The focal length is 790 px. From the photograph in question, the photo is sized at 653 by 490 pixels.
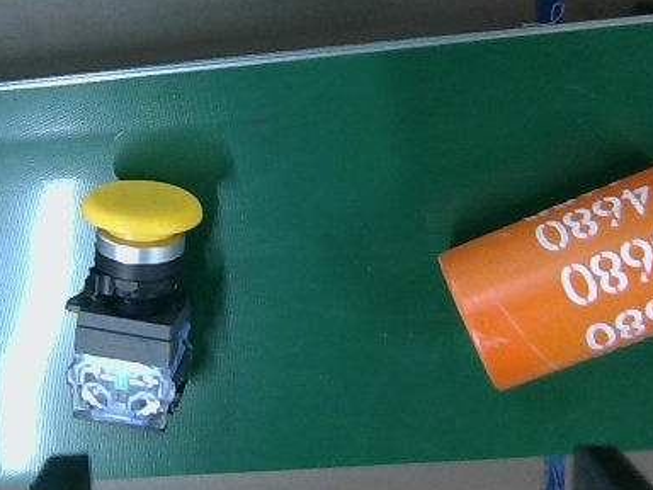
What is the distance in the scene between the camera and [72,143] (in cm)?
26.1

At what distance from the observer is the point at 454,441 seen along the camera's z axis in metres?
0.29

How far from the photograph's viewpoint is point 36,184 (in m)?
0.27

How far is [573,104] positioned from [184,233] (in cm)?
13.2

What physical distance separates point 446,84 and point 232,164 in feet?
0.24

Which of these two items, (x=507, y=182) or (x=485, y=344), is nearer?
(x=485, y=344)

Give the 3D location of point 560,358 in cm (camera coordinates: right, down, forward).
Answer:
(7.0, 3.4, 24.7)

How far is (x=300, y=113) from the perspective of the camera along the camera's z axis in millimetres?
257

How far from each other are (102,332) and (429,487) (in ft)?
0.65

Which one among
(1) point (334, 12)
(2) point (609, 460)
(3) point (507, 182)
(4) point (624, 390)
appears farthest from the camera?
(1) point (334, 12)

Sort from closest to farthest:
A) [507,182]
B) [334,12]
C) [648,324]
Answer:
[648,324] → [507,182] → [334,12]

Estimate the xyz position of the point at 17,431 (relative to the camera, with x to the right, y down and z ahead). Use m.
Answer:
(-0.116, 0.070, 0.296)

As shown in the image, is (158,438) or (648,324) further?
(158,438)

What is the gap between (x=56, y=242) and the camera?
10.71 inches

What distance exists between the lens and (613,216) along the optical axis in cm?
23.9

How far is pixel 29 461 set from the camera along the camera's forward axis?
299 millimetres

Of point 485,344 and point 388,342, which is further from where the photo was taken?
point 388,342

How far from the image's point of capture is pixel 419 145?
10.25 inches

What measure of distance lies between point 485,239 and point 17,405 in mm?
180

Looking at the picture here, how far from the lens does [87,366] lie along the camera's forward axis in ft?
0.84

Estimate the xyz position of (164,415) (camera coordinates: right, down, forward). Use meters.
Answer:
(-0.054, 0.057, 0.265)

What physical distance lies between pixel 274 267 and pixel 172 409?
5.9 cm

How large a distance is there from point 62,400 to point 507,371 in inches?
6.28
